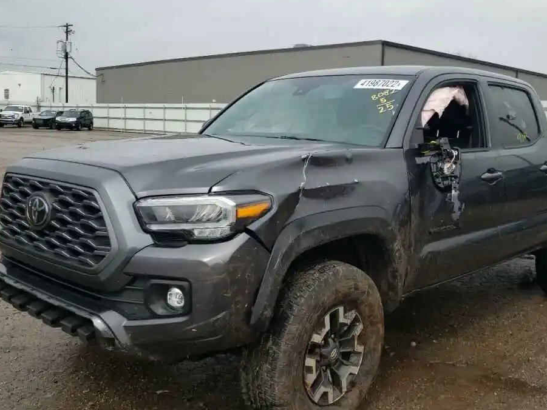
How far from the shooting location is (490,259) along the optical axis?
13.9 ft

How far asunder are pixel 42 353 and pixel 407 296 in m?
2.42

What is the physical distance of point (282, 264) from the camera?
2776 mm

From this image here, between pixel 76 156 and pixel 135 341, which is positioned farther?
pixel 76 156

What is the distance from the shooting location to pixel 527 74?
161 ft

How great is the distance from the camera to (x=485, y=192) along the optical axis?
4.00 meters

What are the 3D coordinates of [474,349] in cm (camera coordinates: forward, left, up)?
(430, -143, -103)

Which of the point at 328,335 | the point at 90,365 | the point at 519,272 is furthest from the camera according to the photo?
the point at 519,272

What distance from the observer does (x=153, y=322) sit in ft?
8.59

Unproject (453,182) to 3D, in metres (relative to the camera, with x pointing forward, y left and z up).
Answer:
(3.71, -1.10, 0.14)

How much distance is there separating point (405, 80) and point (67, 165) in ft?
6.91

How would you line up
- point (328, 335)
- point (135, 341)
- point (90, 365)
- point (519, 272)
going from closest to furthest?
point (135, 341) < point (328, 335) < point (90, 365) < point (519, 272)

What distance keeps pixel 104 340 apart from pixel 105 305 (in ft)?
0.55

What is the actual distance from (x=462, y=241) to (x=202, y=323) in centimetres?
200

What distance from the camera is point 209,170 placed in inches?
110

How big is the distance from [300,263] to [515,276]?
13.4ft

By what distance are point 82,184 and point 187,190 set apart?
517 millimetres

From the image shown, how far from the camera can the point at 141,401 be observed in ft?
11.4

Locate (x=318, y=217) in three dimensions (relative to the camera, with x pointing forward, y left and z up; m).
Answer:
(2.94, -0.22, -0.06)

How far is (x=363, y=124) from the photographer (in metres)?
3.71

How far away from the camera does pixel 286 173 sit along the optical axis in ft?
9.49

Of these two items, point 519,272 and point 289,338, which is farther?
point 519,272

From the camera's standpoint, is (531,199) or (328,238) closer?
(328,238)
